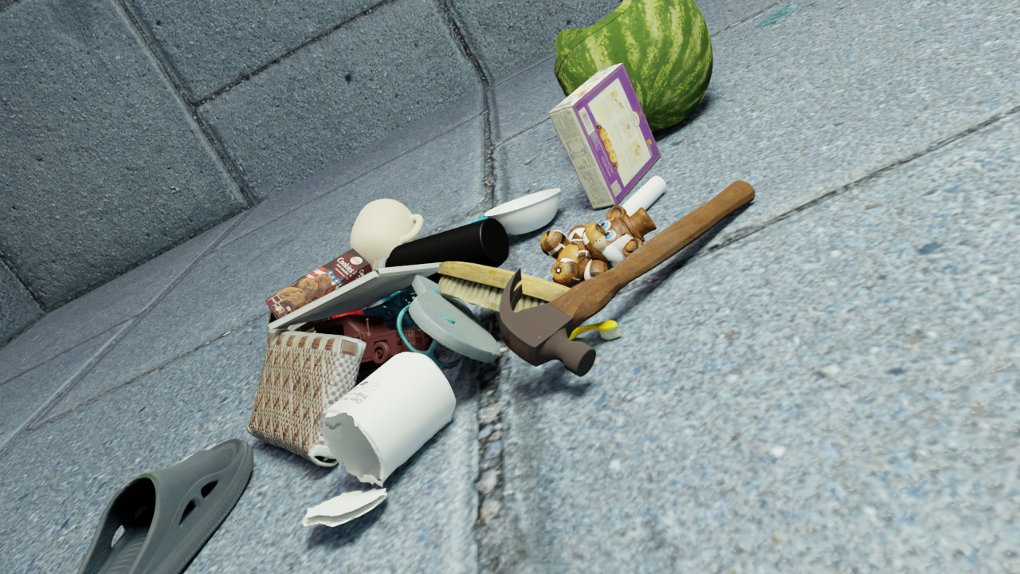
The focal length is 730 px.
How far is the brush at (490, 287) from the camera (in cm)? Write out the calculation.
Edges: (439, 265), (568, 290)
True size across the view ≈ 13.5 cm
Size in the image = √((568 - 439)² + (290 - 265)²) = 131 px
Depth = focal length · true size / size in the image = 730 · 13.5 / 131 = 75.2 cm
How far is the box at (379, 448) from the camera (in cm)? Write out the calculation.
Edges: (437, 364), (303, 525)
True size across the view ≈ 17.6 cm
Size in the image = √((437 - 303)² + (525 - 364)²) = 209 px
Depth = focal length · true size / size in the image = 730 · 17.6 / 209 = 61.5 cm
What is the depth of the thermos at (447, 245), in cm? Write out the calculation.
Edges: (389, 253), (509, 253)
True size across the view ≈ 16.6 cm
Size in the image = 509 - 389 = 120 px
Depth = focal length · true size / size in the image = 730 · 16.6 / 120 = 101.0 cm
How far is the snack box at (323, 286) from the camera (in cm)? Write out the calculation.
Edges: (269, 308), (364, 258)
True size across the view ≈ 14.8 cm
Size in the image = √((364 - 269)² + (308 - 258)²) = 107 px
Depth = focal length · true size / size in the image = 730 · 14.8 / 107 = 101.0 cm
